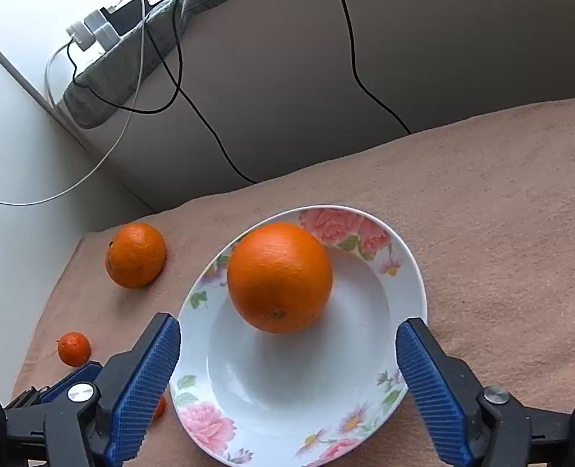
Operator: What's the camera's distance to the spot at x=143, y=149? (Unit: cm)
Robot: 55.7 cm
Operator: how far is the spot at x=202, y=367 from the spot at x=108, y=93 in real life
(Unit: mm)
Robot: 432 mm
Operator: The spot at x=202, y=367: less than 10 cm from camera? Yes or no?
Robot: no
